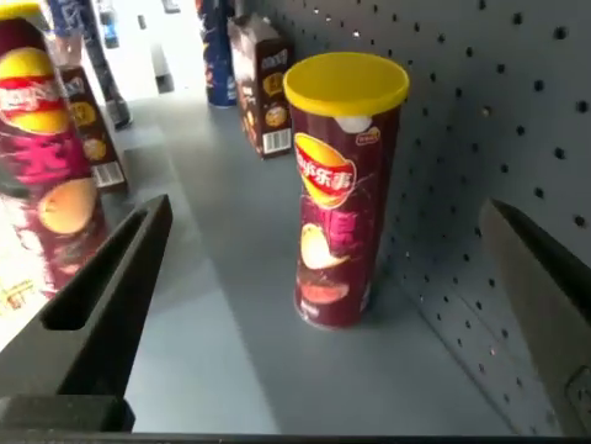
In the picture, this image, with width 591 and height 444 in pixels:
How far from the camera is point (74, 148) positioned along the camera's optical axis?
0.876ft

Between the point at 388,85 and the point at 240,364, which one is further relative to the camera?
the point at 240,364

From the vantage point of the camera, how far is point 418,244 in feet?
1.095

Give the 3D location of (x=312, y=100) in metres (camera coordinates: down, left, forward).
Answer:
(-0.065, -0.009, 0.214)

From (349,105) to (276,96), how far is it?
28.9cm

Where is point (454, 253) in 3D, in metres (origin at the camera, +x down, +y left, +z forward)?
(0.023, -0.118, 0.294)

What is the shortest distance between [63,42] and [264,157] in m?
0.250

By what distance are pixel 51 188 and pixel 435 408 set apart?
0.314 m

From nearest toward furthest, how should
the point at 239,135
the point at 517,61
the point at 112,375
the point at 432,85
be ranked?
the point at 112,375
the point at 517,61
the point at 432,85
the point at 239,135

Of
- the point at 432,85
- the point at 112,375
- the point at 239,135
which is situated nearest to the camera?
the point at 112,375

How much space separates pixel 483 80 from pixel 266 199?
0.288m

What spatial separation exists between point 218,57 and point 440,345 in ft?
1.572

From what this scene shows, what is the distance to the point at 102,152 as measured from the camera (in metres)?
0.447

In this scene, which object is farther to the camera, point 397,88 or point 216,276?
point 216,276

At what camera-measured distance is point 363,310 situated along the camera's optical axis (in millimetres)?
347

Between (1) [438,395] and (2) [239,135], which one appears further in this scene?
(2) [239,135]

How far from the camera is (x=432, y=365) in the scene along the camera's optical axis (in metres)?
0.323

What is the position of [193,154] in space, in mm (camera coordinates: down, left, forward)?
(-91, 137, 545)

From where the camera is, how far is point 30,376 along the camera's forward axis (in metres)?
0.067

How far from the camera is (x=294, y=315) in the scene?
0.362 m

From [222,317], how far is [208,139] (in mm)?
295

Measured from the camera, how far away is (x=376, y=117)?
216mm

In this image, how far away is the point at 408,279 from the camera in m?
0.361
